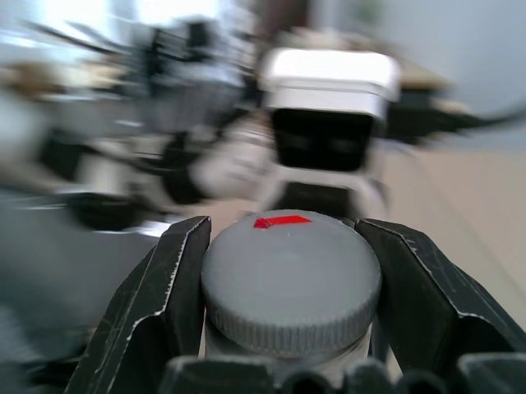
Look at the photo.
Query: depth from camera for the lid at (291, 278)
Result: roughly 3.1 in
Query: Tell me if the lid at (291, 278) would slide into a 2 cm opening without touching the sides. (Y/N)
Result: N
